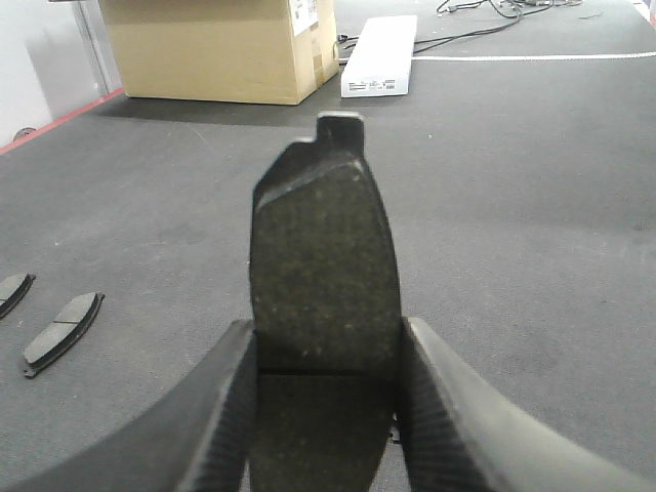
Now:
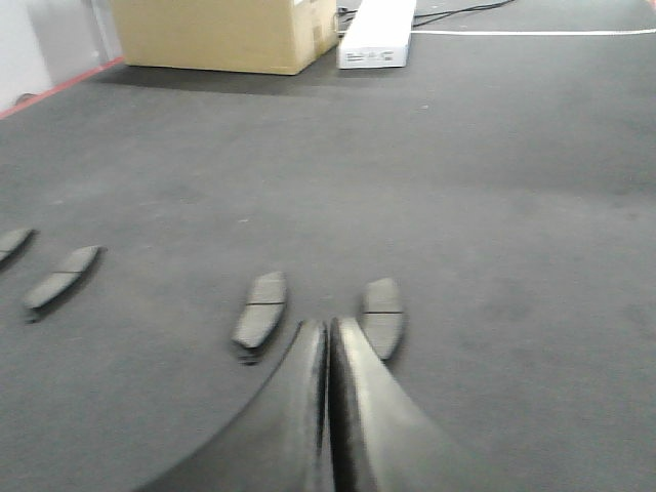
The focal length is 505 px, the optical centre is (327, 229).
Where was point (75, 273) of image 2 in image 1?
[73, 323]
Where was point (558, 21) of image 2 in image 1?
[559, 45]
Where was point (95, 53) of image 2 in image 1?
[95, 85]
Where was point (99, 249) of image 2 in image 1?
[99, 296]
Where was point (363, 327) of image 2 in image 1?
hidden
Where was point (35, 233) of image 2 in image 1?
[32, 278]
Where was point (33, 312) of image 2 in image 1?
[29, 366]
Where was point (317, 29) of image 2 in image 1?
[317, 58]
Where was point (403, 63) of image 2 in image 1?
[405, 91]
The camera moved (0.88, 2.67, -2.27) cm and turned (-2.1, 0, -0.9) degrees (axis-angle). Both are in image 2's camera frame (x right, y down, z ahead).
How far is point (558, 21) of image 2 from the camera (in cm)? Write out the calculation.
Match in image 1: (559, 45)
Lens distortion: small
With the camera's turn undone = (559, 45) rotated by (2.1, 0, 0.9) degrees = (565, 27)
Parallax in x = 565 - 558 = 7 px, too small to triangulate
Estimated depth ≈ 128.0 cm
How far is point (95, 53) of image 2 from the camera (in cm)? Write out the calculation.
Match in image 1: (95, 85)
Lens distortion: small
With the camera's turn undone = (95, 85) rotated by (2.1, 0, 0.9) degrees = (95, 61)
Parallax in y = 61 - 53 = 8 px, too small to triangulate
Estimated depth ≈ 130.5 cm
